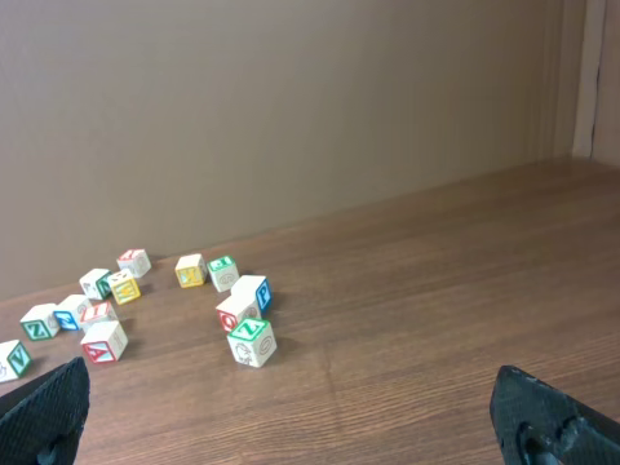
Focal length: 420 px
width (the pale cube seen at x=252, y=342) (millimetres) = 47
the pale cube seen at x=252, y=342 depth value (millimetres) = 370
